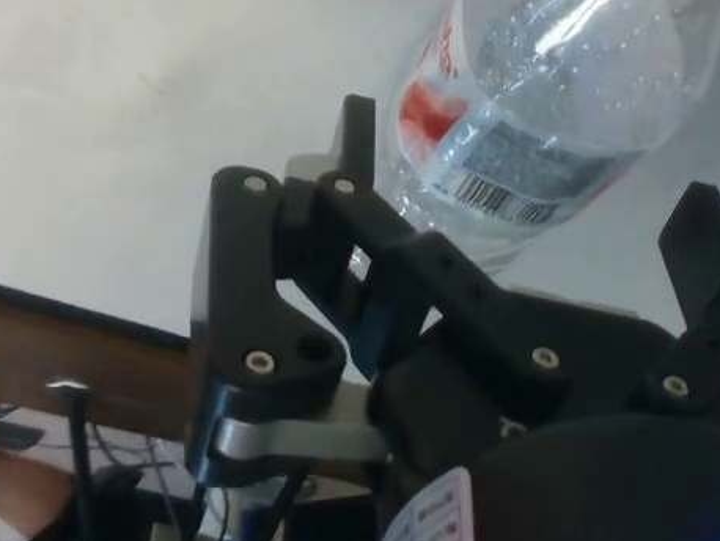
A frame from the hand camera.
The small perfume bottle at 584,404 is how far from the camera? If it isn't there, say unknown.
unknown
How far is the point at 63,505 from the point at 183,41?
1597 millimeters
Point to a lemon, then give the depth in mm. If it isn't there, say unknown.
unknown
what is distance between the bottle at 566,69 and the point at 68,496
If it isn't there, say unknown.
1709 millimeters
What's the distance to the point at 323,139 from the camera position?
378 millimeters
